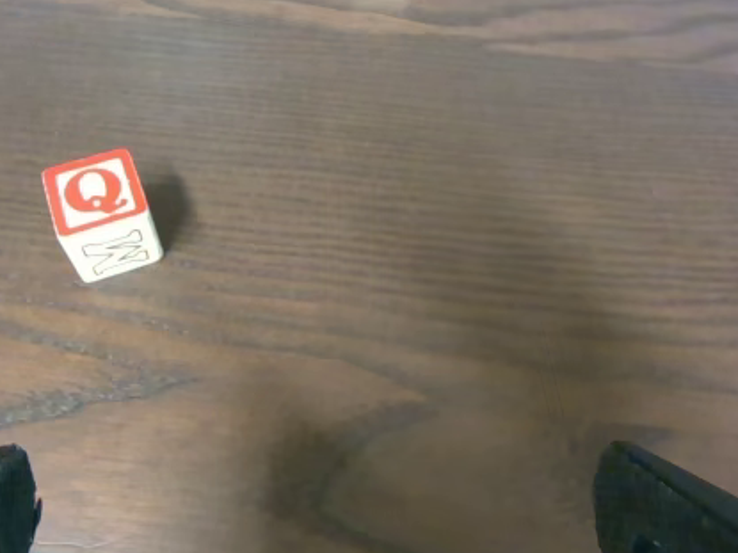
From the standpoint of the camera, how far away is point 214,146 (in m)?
0.234

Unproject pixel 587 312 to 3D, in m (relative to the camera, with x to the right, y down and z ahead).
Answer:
(0.079, 0.013, 0.220)

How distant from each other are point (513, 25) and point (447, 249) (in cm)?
14.2

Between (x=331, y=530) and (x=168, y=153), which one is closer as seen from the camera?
(x=331, y=530)

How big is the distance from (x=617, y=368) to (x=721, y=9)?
22.9cm

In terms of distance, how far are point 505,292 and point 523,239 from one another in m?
0.026

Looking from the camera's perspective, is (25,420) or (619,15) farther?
(619,15)

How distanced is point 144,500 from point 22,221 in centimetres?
11.6

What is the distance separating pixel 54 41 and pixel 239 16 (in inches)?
3.44

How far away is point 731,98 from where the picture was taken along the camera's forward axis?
28.9 centimetres

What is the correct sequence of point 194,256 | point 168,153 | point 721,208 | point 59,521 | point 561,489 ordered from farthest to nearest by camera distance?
point 721,208, point 168,153, point 194,256, point 561,489, point 59,521

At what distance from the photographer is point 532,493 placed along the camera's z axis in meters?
0.185

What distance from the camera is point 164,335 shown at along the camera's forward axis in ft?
0.630

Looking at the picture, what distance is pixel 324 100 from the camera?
0.255m

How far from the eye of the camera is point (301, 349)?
0.197 meters

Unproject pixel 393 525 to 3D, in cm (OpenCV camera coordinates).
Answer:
(0.7, 7.5, 17.4)

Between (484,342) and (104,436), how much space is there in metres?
0.131

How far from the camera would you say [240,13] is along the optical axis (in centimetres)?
27.7

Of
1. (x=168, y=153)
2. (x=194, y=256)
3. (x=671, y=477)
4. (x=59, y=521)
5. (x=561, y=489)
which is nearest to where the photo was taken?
(x=671, y=477)

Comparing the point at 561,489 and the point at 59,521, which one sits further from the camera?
the point at 561,489

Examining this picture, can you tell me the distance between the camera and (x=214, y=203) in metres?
0.221

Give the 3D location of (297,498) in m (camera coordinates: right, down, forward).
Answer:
(-0.022, 0.068, 0.174)

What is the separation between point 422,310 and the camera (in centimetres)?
21.1
